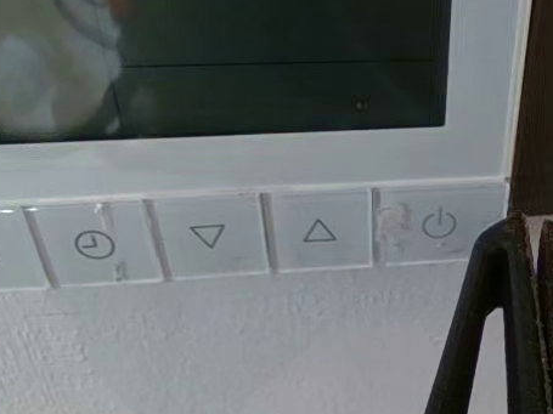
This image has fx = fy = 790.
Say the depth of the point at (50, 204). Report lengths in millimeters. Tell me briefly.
About 118 mm from the camera.

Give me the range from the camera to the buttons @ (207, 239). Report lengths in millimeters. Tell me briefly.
About 122 mm.

